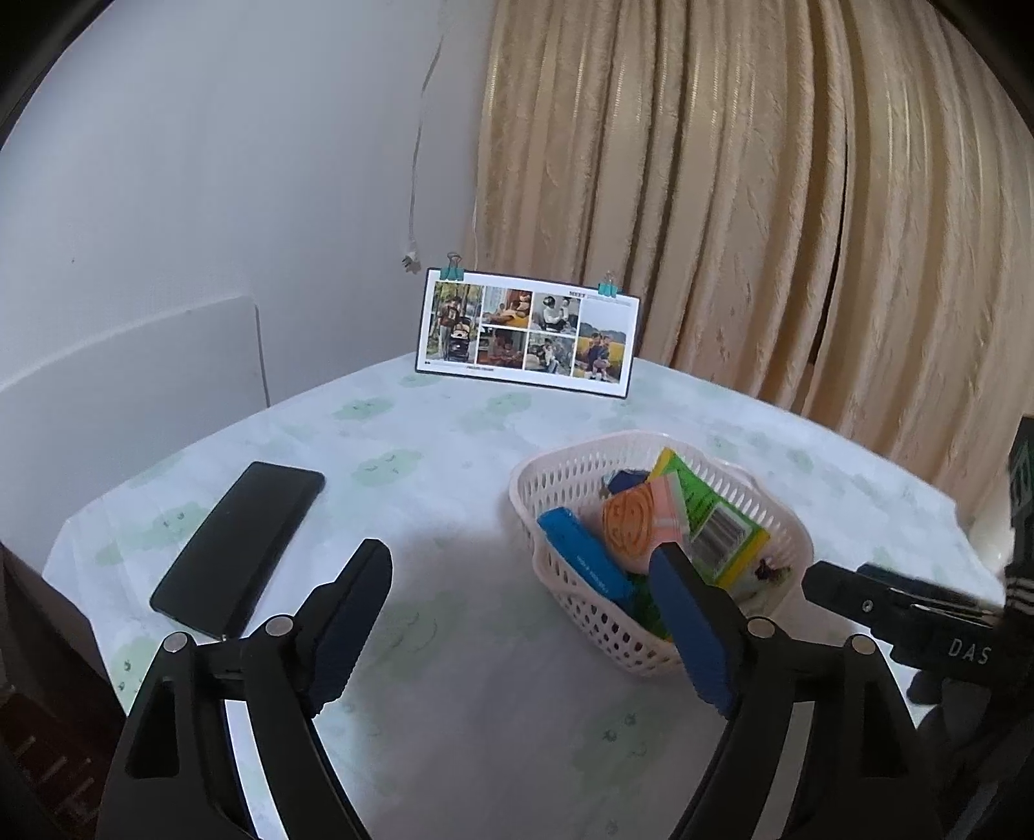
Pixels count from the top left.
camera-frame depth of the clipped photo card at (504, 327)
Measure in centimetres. 51.1 centimetres
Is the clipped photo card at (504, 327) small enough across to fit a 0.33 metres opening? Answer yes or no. yes
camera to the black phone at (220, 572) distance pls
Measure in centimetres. 19.0 centimetres
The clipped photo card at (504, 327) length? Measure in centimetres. 28.4 centimetres
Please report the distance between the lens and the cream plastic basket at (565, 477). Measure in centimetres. 25.9 centimetres
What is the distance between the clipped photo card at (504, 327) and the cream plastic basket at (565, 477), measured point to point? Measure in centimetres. 30.9 centimetres
